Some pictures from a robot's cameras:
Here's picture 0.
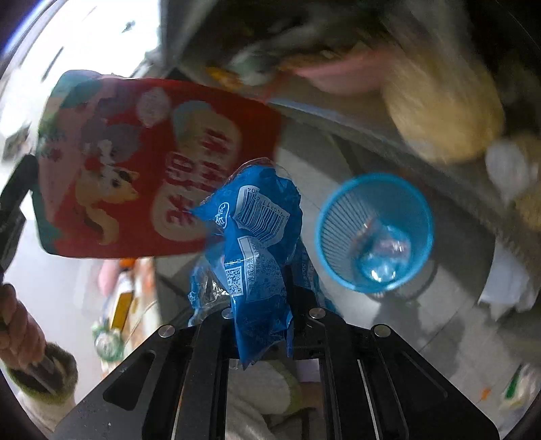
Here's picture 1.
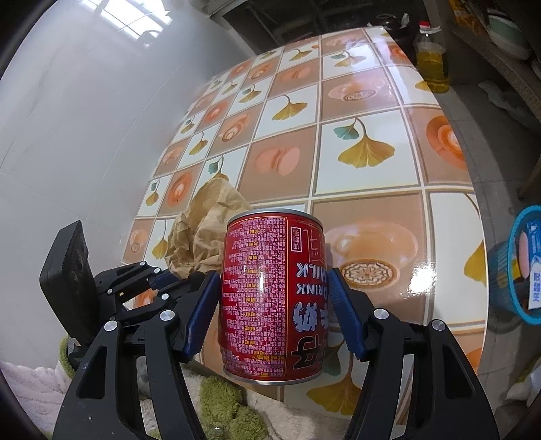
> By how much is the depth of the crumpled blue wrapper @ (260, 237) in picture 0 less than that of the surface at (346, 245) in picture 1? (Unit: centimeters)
5.2 cm
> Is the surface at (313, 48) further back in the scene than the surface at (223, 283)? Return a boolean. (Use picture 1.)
true
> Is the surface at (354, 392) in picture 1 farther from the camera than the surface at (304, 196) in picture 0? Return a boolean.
false
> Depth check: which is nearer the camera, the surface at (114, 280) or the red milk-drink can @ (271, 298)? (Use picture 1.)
the red milk-drink can @ (271, 298)
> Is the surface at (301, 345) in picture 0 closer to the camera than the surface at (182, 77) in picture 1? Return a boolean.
true
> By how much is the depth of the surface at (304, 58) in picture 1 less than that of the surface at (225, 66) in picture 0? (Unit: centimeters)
40.2 cm
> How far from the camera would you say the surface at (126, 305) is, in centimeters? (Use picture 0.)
31.5 cm
